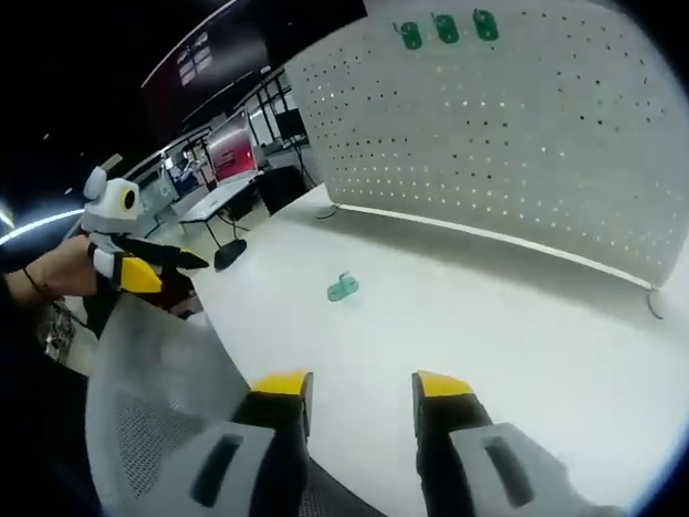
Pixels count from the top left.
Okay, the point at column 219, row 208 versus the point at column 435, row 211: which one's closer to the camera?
The point at column 435, row 211 is in front.

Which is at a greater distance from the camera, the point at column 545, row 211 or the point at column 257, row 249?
the point at column 257, row 249

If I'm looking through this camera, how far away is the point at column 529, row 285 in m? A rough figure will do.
0.23 meters.

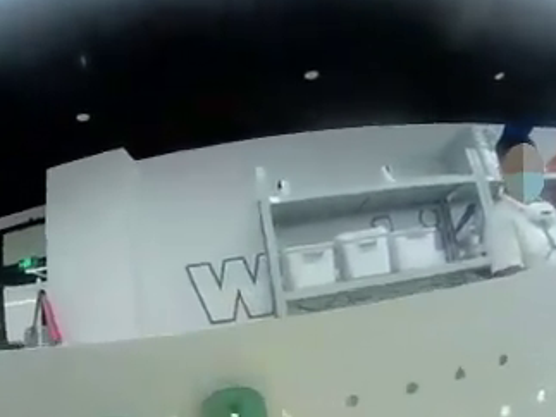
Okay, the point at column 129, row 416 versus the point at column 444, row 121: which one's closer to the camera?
The point at column 129, row 416 is in front.

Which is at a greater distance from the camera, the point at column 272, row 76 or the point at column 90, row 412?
the point at column 272, row 76

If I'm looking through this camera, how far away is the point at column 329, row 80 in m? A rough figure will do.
2.60 meters.

